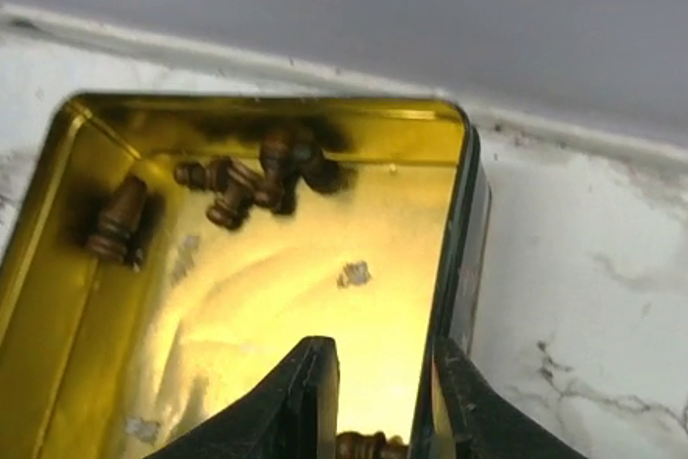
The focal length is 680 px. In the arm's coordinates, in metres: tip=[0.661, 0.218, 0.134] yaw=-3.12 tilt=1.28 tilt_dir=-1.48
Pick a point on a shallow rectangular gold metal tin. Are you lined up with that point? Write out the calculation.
Shallow rectangular gold metal tin: at (119, 350)
Spot straight below the gripper: (459, 428)
Offset right in the image ~ -0.142 m
Offset up in the image ~ 0.037 m
Image right, in the arm's axes = (cos(yaw), sin(yaw)) = (cos(-3.12), sin(-3.12)) = (-1.000, -0.022)
Image up, in the arm's axes = (-sin(yaw), cos(yaw)) = (0.022, -1.000)
Move = offset right * image right + offset up * image up = -0.142 * (-1.000, -0.022) + 0.037 * (0.022, -1.000) = (0.143, -0.034) m
New position = tip + move = (0.661, 0.218) + (0.143, -0.034) = (0.804, 0.184) m
Distance to move = sqrt(0.143**2 + (-0.034)**2) = 0.147 m
Lined up (within 0.02 m)? 0.147 >= 0.02, so no
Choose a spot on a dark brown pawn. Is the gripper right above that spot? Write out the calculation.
Dark brown pawn: at (119, 214)
Spot straight below the gripper: (459, 428)
Offset right in the image ~ -0.137 m
Offset up in the image ~ 0.090 m
Image right, in the arm's axes = (cos(yaw), sin(yaw)) = (cos(-3.12), sin(-3.12)) = (-1.000, -0.022)
Image up, in the arm's axes = (-sin(yaw), cos(yaw)) = (0.022, -1.000)
Move = offset right * image right + offset up * image up = -0.137 * (-1.000, -0.022) + 0.090 * (0.022, -1.000) = (0.139, -0.087) m
New position = tip + move = (0.661, 0.218) + (0.139, -0.087) = (0.800, 0.131) m
Distance to move = sqrt(0.139**2 + (-0.087)**2) = 0.164 m
Lined up (within 0.02 m)? 0.164 >= 0.02, so no
